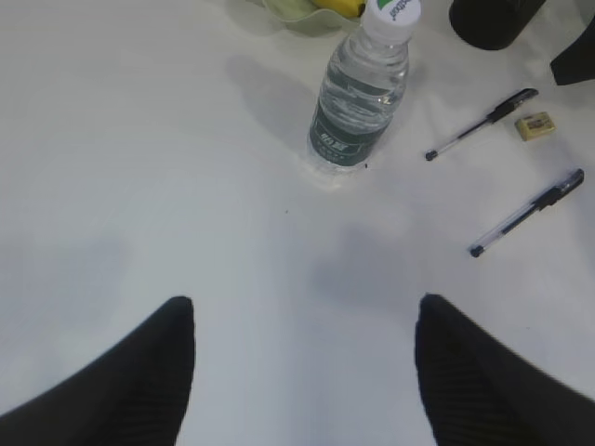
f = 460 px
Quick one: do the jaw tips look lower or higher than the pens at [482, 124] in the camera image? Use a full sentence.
In the camera image, the jaw tips appear lower than the pens at [482, 124].
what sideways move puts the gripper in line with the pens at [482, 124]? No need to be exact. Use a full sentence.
The horizontal offset in the image from the tool tip to the pens at [482, 124] is 18 centimetres to the right.
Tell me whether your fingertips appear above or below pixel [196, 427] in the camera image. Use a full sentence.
In the camera image, the fingertips are above pixel [196, 427].
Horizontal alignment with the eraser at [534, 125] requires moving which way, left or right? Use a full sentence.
Aligning the TCP with the eraser at [534, 125] requires a shift to the right.
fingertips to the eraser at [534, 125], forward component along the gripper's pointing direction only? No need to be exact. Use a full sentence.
Along where the gripper points, the separation between its tips and the eraser at [534, 125] is 36 centimetres.
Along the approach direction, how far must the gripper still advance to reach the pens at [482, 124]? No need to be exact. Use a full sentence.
Measured along the approach axis, the fingertips are short of the pens at [482, 124] by 36 centimetres.
